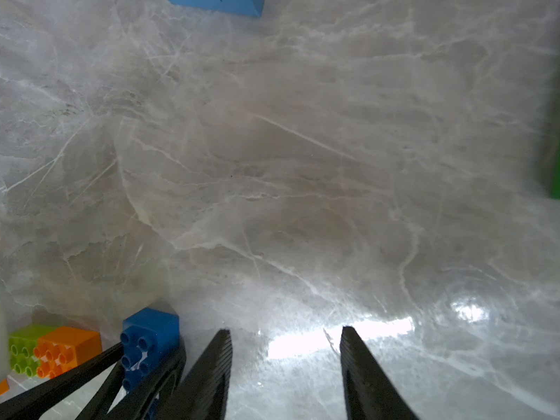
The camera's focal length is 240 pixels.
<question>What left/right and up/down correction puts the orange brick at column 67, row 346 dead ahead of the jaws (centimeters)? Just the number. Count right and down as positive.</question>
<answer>[-16.8, 8.5]</answer>
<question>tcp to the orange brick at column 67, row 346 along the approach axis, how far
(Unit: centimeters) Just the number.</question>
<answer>5.7</answer>
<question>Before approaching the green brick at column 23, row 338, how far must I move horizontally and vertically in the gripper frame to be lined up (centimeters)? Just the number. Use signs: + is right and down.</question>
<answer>[-22.3, 9.7]</answer>
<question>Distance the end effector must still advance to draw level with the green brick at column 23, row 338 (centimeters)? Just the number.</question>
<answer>7.1</answer>
